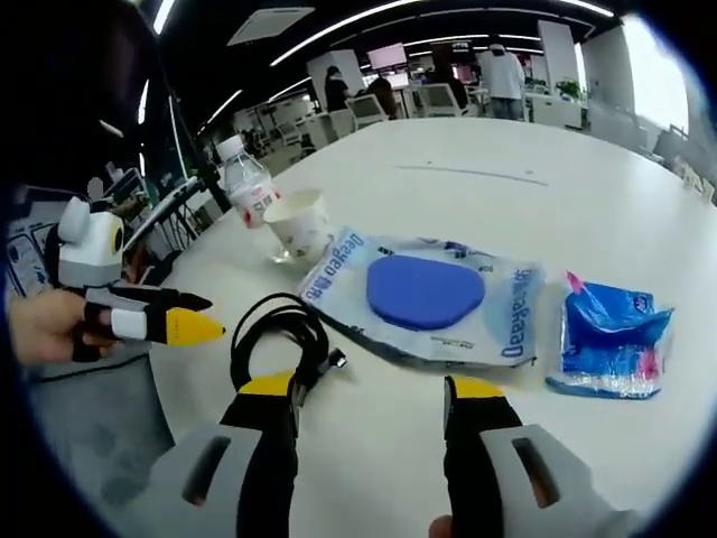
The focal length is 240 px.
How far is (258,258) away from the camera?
13.20 inches

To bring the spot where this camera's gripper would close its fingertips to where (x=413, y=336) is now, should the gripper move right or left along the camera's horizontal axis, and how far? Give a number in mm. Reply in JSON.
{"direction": "right", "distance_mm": 22}

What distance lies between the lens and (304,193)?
0.26m

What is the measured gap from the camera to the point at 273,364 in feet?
0.63

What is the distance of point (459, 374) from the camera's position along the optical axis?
0.15 meters

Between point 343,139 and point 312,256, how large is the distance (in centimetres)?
78.9

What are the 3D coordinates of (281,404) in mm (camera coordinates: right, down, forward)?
(-34, 51, 78)

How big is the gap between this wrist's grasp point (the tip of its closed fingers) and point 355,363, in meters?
0.06

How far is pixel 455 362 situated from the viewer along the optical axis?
0.14 m

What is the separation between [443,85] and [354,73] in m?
3.59

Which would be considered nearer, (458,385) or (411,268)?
(458,385)

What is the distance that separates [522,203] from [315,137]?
14.353 ft

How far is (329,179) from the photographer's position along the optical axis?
49.4 centimetres

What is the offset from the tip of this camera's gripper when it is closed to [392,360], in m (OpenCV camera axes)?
(0.006, 0.011, 0.043)

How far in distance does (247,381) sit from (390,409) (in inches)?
5.22

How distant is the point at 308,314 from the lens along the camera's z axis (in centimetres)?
20.9

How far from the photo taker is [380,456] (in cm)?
12.0

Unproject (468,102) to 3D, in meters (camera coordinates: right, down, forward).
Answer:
(1.099, -1.888, 1.945)

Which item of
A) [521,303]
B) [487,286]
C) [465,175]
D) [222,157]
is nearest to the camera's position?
[521,303]

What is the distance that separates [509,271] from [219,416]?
0.983 ft

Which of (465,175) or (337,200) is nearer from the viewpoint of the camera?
(465,175)

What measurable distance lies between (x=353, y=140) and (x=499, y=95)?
6.741 feet

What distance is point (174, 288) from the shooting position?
14.53 inches

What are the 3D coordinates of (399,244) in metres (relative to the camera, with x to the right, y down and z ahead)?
(0.032, -0.030, 0.249)

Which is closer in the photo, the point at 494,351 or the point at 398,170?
the point at 494,351

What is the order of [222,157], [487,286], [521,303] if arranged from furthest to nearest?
[222,157] > [487,286] > [521,303]

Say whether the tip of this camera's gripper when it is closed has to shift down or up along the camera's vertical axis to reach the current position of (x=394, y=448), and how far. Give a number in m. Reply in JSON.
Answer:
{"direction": "down", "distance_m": 0.059}
